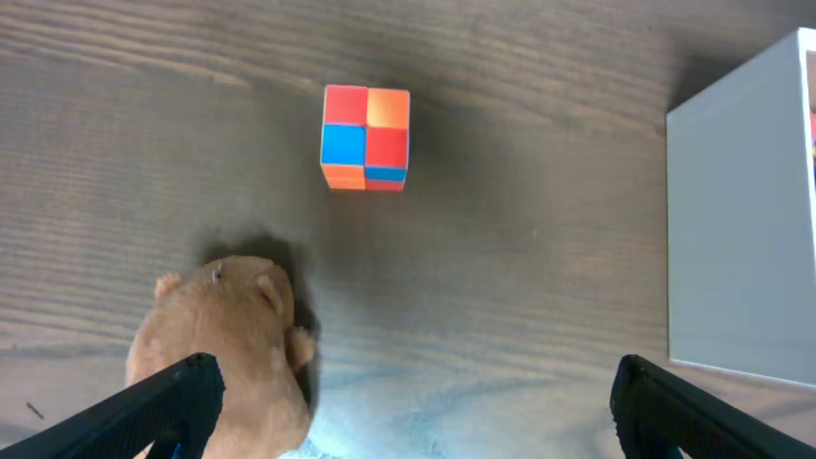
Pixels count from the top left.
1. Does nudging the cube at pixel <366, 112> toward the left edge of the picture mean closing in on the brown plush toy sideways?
yes
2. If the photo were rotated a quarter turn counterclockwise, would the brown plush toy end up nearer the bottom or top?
bottom
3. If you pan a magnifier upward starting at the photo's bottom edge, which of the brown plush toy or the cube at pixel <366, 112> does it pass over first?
the brown plush toy
